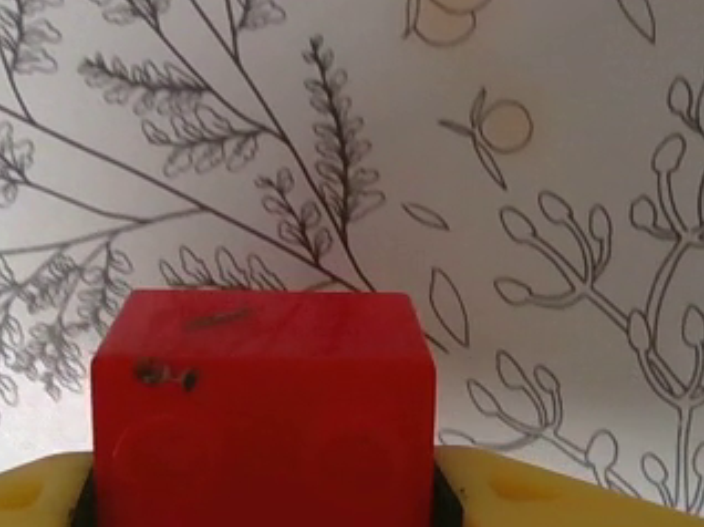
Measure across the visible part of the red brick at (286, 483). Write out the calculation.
Actual size ≈ 3.1 cm
Endpoints: (96, 483), (430, 483)
Size in the image = 430 - 96 = 334 px
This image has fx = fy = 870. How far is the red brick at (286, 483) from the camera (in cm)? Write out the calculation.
Depth = focal length · actual size / size in the image = 870 · 3.1 / 334 = 8.1 cm
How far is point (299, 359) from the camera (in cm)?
7.9
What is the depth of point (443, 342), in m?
0.119
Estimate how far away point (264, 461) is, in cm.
8.0
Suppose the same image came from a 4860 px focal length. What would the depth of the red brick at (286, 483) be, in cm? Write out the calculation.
Depth = focal length · actual size / size in the image = 4860 · 3.1 / 334 = 45.1 cm
